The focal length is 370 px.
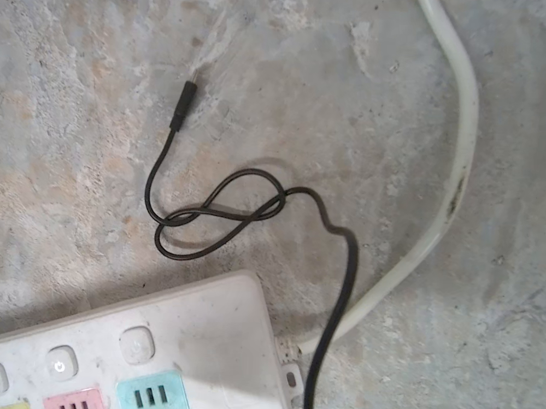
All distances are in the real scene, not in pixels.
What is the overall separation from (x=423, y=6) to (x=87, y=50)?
16.8cm

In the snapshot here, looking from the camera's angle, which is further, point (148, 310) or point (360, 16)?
point (360, 16)

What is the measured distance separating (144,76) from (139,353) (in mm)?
136

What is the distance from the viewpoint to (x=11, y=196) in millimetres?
192

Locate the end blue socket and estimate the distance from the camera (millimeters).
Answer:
[153,396], 158 millimeters

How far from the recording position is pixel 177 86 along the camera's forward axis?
0.648 ft

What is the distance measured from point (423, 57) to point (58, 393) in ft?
0.76

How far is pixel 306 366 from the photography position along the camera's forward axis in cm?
19.0

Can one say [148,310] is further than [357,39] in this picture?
No

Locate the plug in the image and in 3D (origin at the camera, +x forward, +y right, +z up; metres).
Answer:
[183, 107], at (0.194, -0.048, 0.046)

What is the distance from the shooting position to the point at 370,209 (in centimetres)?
19.5

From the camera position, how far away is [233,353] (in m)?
0.16

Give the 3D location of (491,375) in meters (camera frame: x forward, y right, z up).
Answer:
(0.192, 0.099, -0.077)

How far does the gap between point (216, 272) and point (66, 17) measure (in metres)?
0.16

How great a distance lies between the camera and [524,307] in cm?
19.4

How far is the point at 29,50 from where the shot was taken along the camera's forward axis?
7.77 inches

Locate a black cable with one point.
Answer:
[222, 214]

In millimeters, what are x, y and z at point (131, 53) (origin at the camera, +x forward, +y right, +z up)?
(198, -78, 76)

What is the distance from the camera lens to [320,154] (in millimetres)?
196
